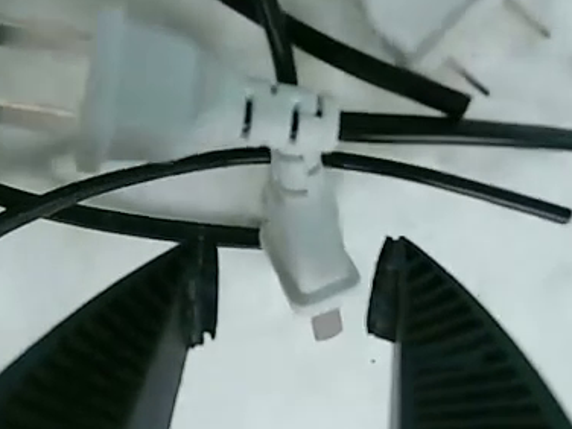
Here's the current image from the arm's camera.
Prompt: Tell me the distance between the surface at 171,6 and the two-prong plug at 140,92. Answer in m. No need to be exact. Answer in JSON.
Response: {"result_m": 0.04}

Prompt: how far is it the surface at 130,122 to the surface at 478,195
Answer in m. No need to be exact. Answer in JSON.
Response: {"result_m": 0.07}

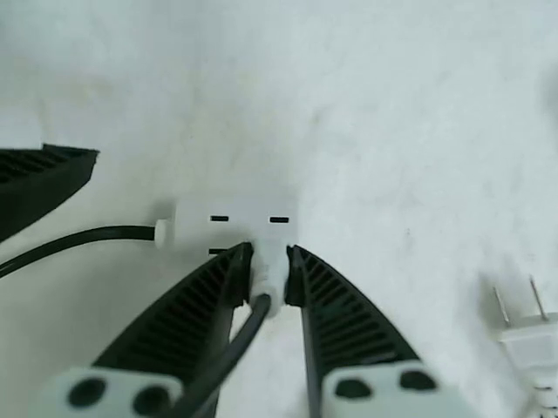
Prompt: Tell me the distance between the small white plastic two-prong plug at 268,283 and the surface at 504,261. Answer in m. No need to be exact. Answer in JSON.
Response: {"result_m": 0.10}

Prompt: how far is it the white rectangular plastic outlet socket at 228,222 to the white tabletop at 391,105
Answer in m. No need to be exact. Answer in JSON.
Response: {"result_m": 0.08}

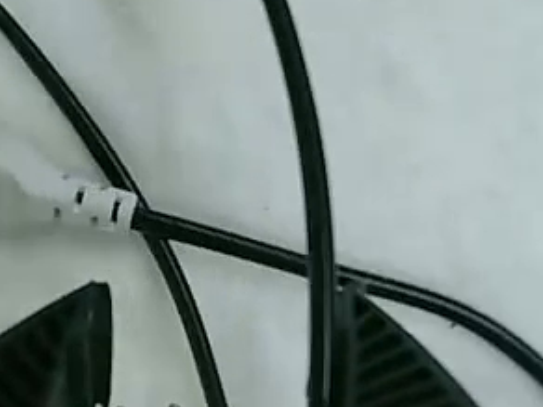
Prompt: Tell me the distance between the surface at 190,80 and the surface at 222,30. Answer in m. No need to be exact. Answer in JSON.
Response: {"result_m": 0.01}

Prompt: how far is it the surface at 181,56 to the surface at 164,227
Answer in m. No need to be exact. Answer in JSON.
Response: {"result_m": 0.03}

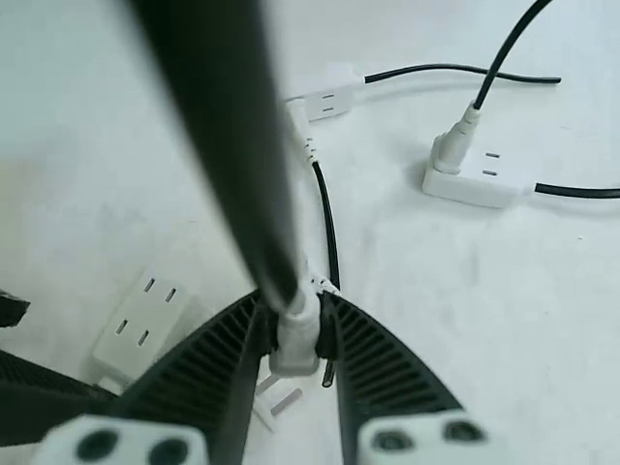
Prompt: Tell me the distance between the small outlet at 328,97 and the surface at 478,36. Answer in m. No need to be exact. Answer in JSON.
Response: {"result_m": 0.12}

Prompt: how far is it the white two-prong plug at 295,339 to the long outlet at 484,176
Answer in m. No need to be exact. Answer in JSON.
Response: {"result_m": 0.15}

